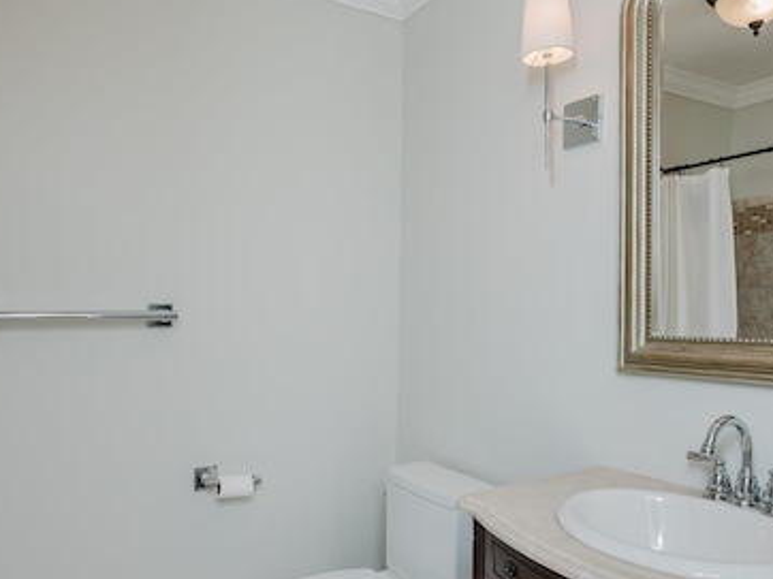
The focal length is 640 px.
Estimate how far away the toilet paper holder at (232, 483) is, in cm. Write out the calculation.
Opposite edges: (193, 472), (258, 487)
Physical span ≈ 21.4 cm
Apparent span = √((258 − 193)² + (487 − 472)²) = 67 px
Distance = focal length × physical span ÷ apparent span = 640 × 21.4 ÷ 67 = 204.4 cm
